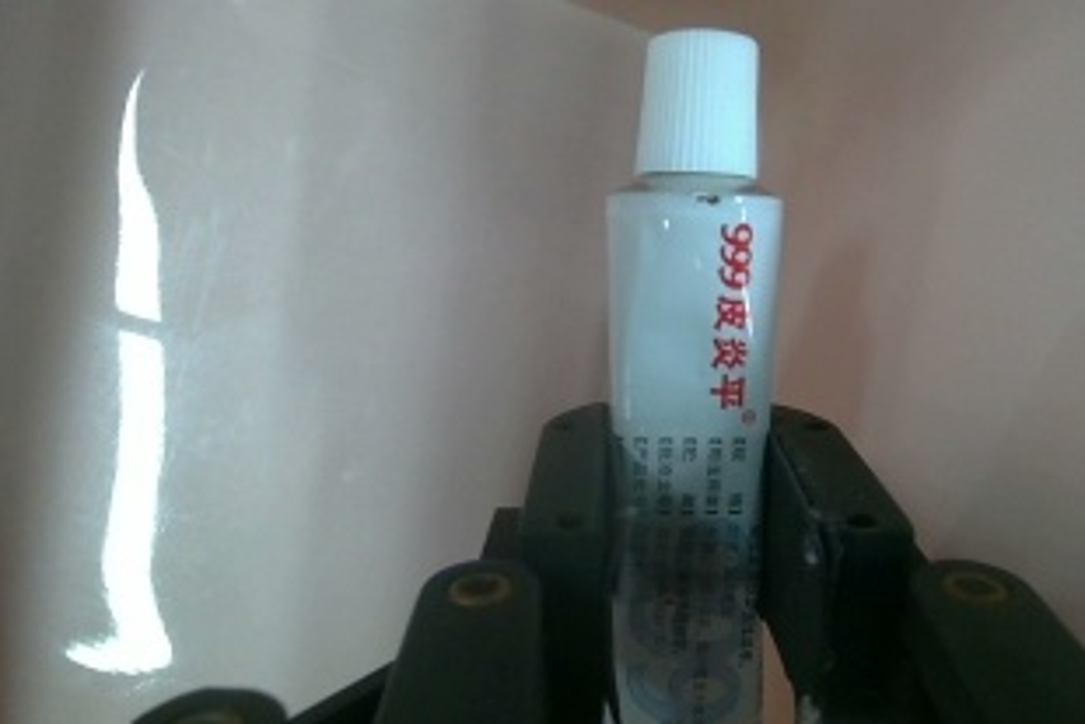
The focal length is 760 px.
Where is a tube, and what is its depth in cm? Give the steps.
Position in the image: (691, 334)
Edge pixels: (614, 434), (764, 439)
Span in the image = √((764 - 614)² + (439 - 434)²) = 150 px
Physical span ≈ 1.9 cm
Depth = focal length × physical span / span in the image = 760 × 1.9 / 150 = 9.6 cm
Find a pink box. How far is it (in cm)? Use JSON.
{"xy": [309, 348], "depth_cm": 14.6}
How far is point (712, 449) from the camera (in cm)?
9.4
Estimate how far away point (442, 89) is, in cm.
15.0
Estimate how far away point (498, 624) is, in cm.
6.7
